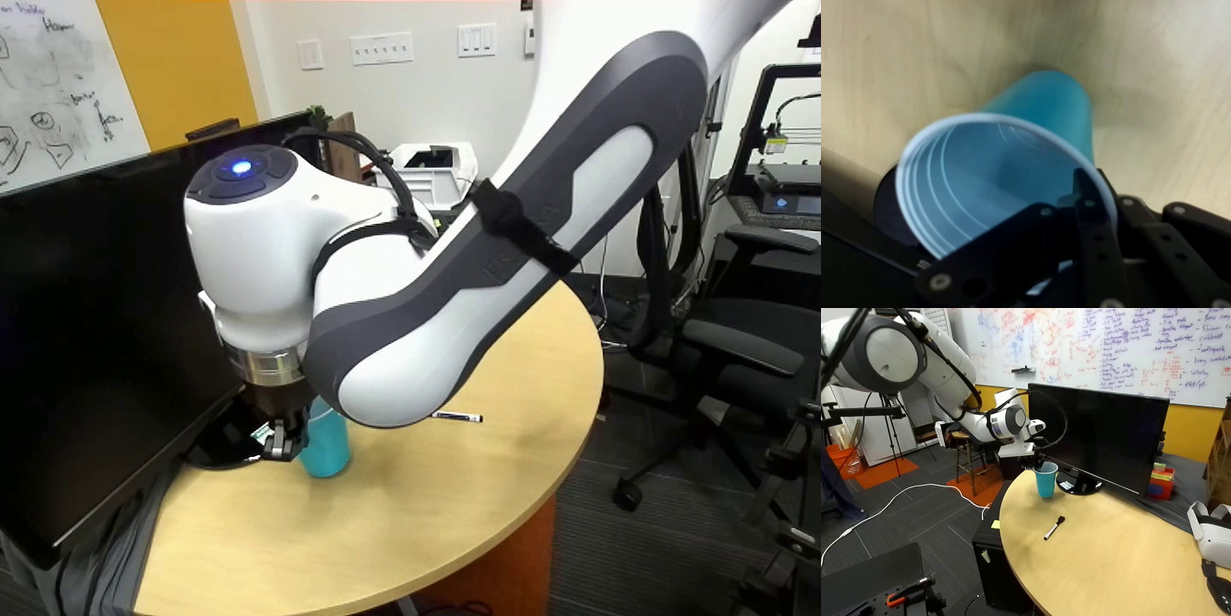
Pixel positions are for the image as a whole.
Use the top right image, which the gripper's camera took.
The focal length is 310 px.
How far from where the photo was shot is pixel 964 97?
0.890 feet

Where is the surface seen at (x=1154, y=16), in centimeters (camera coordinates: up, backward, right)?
(9.2, -20.9, 8.6)

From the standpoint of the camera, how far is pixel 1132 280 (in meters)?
0.09

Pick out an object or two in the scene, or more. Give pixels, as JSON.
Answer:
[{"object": "cup", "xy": [1049, 100]}]

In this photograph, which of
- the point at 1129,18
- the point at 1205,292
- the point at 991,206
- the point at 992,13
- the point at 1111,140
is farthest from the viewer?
the point at 1111,140

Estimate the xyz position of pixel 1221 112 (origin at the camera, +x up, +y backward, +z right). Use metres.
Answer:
(0.031, -0.226, 0.143)

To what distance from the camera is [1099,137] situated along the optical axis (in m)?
0.26

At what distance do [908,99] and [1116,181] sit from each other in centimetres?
20.0

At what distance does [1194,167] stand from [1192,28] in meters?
0.11

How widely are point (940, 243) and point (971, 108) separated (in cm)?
13.9

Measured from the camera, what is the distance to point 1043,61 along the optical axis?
240 millimetres

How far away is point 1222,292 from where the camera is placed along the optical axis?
71 millimetres

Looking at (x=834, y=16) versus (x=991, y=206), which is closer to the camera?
(x=991, y=206)

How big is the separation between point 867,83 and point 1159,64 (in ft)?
0.81

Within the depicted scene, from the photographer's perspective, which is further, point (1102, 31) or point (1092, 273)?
point (1102, 31)

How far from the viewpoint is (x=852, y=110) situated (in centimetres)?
30.7

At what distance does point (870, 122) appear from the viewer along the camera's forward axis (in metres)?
0.31

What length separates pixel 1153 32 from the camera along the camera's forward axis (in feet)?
0.70
